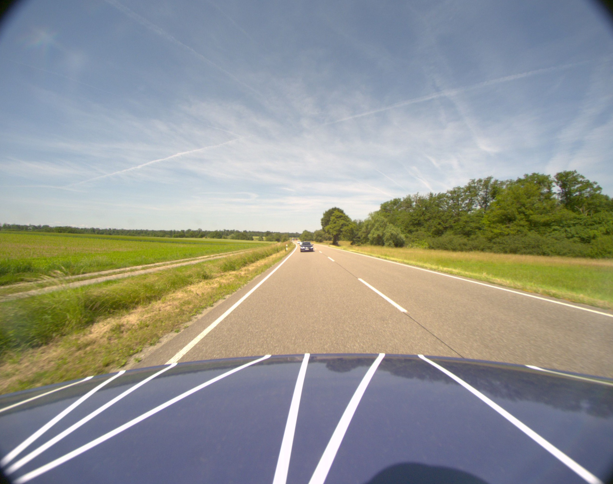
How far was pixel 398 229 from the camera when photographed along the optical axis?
69.4 m

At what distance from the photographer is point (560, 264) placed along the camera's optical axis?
22.6 meters

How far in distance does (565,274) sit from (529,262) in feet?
31.8

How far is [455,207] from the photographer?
67936mm

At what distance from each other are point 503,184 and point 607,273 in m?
57.5

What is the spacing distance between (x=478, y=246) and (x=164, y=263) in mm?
63764

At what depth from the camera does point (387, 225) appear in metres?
74.0

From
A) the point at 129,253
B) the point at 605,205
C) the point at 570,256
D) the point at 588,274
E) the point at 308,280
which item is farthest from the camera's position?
the point at 605,205

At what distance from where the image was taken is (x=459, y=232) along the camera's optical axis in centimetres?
6280

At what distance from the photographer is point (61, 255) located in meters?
22.0

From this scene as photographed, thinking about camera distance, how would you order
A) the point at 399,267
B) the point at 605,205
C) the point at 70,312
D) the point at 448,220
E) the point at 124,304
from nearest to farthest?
the point at 70,312 < the point at 124,304 < the point at 399,267 < the point at 605,205 < the point at 448,220

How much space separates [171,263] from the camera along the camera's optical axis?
57.7 ft

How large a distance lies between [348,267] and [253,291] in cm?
685

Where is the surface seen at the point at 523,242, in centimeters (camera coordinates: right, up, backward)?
(4271, -6, -4332)

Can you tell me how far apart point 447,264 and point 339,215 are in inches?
1965

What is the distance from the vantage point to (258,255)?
20482mm

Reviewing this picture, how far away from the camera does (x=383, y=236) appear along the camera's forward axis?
240 feet

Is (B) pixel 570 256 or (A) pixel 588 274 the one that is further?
(B) pixel 570 256

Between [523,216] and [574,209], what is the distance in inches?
718

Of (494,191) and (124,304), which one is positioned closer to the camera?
(124,304)

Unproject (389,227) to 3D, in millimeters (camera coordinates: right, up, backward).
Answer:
(26676, 4522, -70737)

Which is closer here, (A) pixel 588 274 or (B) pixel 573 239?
(A) pixel 588 274

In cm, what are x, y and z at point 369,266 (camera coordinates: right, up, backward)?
(391, -153, -1379)
